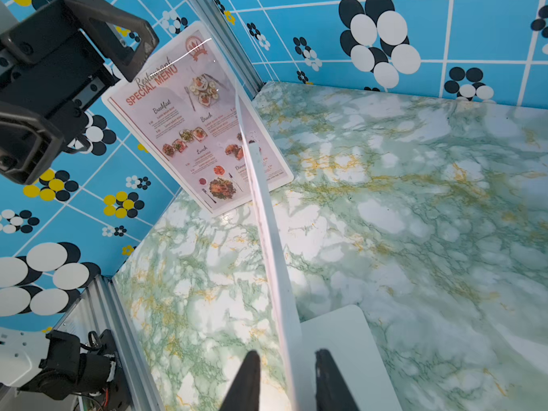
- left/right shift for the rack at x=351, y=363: 9.0 cm to the right.
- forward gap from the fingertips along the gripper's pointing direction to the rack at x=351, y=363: 17.0 cm.
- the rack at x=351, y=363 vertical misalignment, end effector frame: 23.4 cm down.
